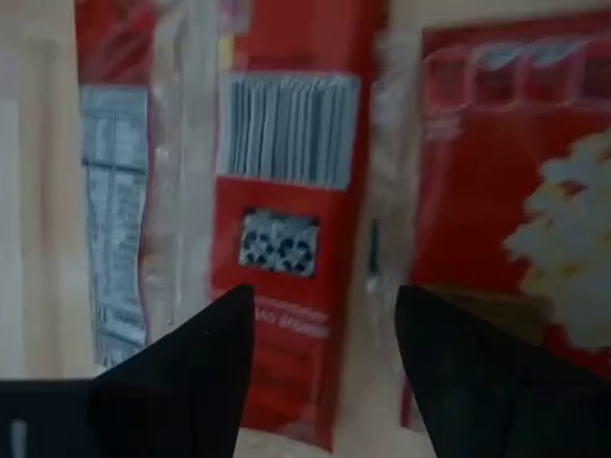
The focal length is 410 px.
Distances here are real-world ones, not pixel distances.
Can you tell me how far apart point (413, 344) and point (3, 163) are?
205 mm

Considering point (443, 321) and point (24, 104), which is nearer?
point (443, 321)

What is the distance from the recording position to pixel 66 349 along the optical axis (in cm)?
19.8

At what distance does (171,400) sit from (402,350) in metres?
0.06

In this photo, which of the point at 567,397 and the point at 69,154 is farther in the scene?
the point at 69,154

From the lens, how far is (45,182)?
0.19 metres

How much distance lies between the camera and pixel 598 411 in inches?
1.81

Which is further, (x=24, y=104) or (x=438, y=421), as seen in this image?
(x=24, y=104)

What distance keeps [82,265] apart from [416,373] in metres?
0.16

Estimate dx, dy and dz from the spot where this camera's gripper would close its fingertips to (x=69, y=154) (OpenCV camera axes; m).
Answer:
(-0.111, -0.053, 0.069)

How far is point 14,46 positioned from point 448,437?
22.1cm

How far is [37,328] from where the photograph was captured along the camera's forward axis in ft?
0.67

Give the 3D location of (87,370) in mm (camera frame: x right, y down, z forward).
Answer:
(-106, 69, 195)

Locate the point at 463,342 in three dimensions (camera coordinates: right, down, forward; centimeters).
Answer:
(2.8, 2.0, 7.3)

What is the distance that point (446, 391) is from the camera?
0.259 ft

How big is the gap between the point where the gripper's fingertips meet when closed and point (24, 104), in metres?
0.17

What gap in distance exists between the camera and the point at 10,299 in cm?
20.7

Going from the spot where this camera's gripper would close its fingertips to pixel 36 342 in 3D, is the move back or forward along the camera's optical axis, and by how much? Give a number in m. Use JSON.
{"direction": "forward", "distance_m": 0.097}

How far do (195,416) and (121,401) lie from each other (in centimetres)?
2.3

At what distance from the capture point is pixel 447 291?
109 mm

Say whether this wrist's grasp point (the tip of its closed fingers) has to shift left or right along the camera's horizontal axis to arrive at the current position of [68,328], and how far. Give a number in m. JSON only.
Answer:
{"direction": "left", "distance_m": 0.123}

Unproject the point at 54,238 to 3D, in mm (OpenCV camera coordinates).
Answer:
(-119, 4, 190)

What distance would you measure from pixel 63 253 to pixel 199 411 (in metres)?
0.16

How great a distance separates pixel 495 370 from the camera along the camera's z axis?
64mm

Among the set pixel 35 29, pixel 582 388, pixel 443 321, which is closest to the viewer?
pixel 582 388

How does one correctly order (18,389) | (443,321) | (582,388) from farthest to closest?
(443,321) > (582,388) > (18,389)

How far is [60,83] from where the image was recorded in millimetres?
172
